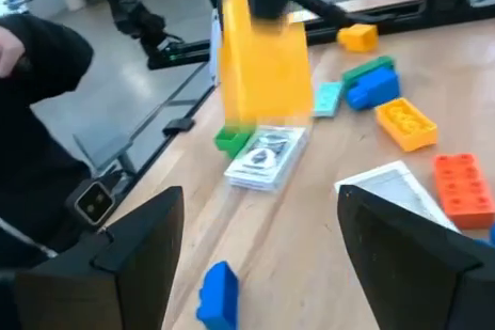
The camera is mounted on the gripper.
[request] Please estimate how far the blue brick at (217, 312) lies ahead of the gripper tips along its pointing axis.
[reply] ~10.2 centimeters
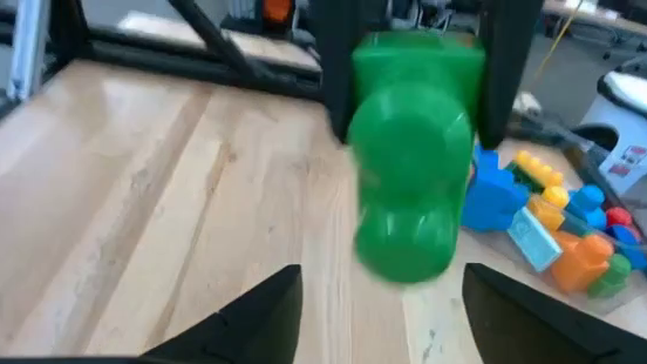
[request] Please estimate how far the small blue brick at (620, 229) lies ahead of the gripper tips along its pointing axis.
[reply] ~26.8 centimeters
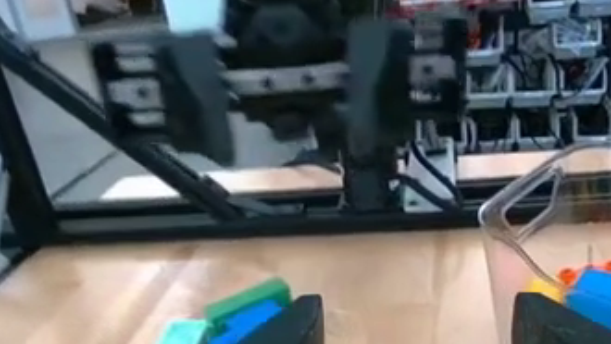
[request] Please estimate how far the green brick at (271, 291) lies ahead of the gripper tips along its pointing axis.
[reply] ~30.5 centimeters
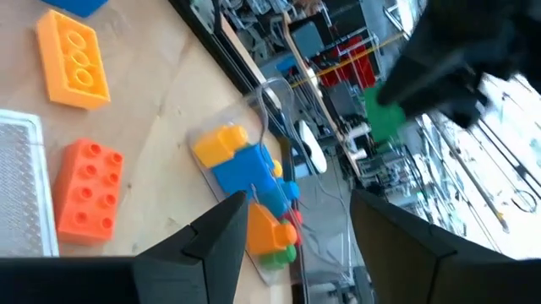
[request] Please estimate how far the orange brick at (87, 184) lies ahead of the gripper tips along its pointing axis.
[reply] ~5.8 centimeters
